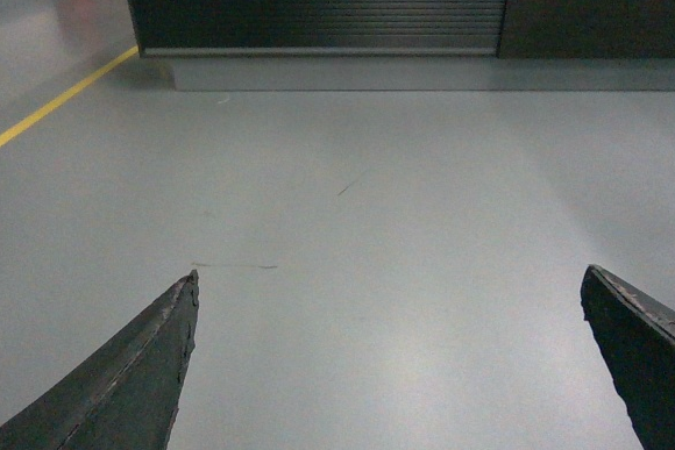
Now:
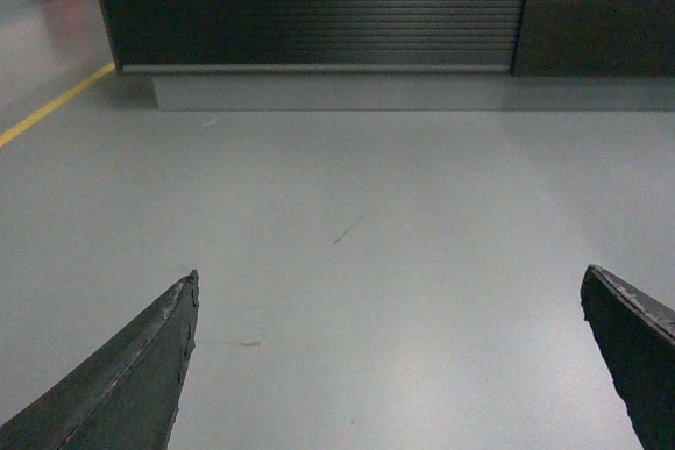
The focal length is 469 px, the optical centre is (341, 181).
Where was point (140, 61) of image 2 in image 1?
[160, 44]
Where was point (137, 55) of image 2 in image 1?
[158, 39]
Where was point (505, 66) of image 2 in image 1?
[491, 49]
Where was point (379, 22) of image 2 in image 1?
[378, 9]
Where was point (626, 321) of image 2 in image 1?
on the gripper
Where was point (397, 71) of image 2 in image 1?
[394, 54]
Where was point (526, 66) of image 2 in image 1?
[511, 50]
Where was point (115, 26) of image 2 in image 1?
[139, 12]
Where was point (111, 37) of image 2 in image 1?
[135, 23]
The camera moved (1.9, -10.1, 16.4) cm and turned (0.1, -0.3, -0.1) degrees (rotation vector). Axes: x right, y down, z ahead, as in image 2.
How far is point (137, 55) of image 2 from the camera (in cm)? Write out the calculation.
In image 1: (158, 39)
Lens distortion: small
Without the rotation = (158, 39) rotated by (-0.1, 0.3, 0.1) degrees = (161, 40)
Shift in x = 161 - 137 = 24 px
Pixels from centre = 161 - 341 = -180 px
Depth = (focal length * move right - pixels from centre * move ahead) / shift = (469 * 1.9 - (-180) * 16.4) / 24 = (891.1 - (-2952)) / 24 = 3843.1 / 24 = 160.1 cm
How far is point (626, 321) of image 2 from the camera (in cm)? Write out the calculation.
In image 1: it moves with the camera, so can't triangulate
Estimated depth ~ 8.4 cm
